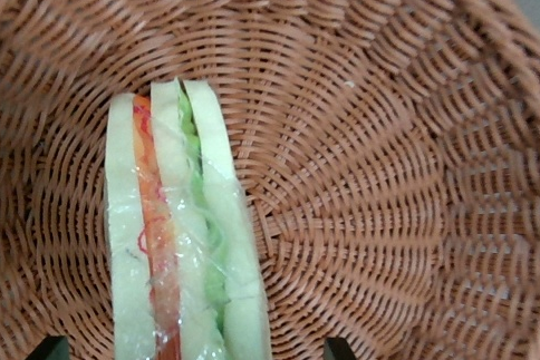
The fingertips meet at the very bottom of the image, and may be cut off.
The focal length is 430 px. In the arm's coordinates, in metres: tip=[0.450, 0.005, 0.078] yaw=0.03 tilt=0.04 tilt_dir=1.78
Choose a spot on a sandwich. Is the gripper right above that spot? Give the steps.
Sandwich: pixel (185, 302)
Spot straight below the gripper: (199, 344)
Gap right in the image: about -0.001 m
Gap up in the image: about 0.027 m
Image right, in the arm's axes = (cos(yaw), sin(yaw)) = (cos(0.03), sin(0.03)) = (1.000, 0.030)
Image up, in the arm's axes = (-sin(yaw), cos(yaw)) = (-0.030, 1.000)
Move = gap right * image right + gap up * image up = -0.001 * (1.000, 0.030) + 0.027 * (-0.030, 1.000) = (-0.002, 0.027) m
Goal = tip + move = (0.450, 0.005) + (-0.002, 0.027) = (0.448, 0.032) m
Length of the move = sqrt((-0.002)^2 + 0.027^2) = 0.027 m
Lined up (within 0.02 m)? 0.027 >= 0.02, so no
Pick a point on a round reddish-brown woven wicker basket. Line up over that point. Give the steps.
Round reddish-brown woven wicker basket: pixel (406, 213)
Spot straight below the gripper: (199, 344)
Gap right in the image: about 0.100 m
Gap up in the image: about 0.041 m
Image right, in the arm's axes = (cos(yaw), sin(yaw)) = (cos(0.03), sin(0.03)) = (1.000, 0.030)
Image up, in the arm's axes = (-sin(yaw), cos(yaw)) = (-0.030, 1.000)
Move = gap right * image right + gap up * image up = 0.100 * (1.000, 0.030) + 0.041 * (-0.030, 1.000) = (0.099, 0.044) m
Goal = tip + move = (0.450, 0.005) + (0.099, 0.044) = (0.549, 0.049) m
Length of the move = sqrt(0.099^2 + 0.044^2) = 0.108 m
Lined up before moving (within 0.02 m)? 0.108 >= 0.02, so no
